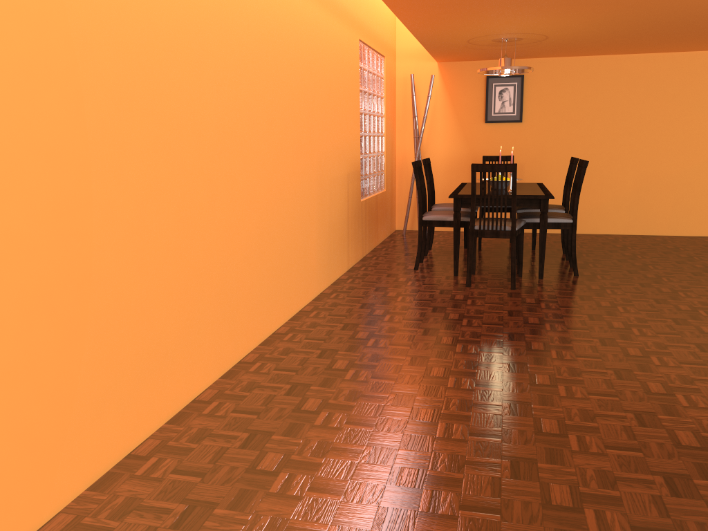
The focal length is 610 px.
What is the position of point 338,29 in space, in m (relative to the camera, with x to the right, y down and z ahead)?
(-0.10, -1.58, 4.11)

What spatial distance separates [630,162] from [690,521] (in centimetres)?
505

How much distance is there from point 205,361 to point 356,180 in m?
2.64

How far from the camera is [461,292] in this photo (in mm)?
3875

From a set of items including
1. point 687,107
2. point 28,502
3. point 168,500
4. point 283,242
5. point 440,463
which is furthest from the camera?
point 687,107

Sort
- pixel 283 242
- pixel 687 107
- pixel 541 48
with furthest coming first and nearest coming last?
pixel 687 107 → pixel 541 48 → pixel 283 242

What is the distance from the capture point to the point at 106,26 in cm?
174

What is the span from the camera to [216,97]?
2414mm

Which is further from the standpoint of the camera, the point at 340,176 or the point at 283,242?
the point at 340,176

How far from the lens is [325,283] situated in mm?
4029

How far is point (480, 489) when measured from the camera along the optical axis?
1.70 meters

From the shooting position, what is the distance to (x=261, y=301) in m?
2.95

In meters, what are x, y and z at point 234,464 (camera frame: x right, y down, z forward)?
(-0.36, 0.60, 1.85)

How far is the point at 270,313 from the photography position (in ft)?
10.1

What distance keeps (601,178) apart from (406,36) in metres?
2.40

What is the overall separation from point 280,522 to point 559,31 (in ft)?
13.5

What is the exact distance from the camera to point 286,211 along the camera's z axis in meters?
3.25

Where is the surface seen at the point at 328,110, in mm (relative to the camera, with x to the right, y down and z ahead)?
(-163, -997, 3955)

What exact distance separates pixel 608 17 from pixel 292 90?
222 cm

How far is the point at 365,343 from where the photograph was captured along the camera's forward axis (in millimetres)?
2935

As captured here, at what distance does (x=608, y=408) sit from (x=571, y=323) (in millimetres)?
1065

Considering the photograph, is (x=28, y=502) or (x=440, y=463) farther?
(x=440, y=463)
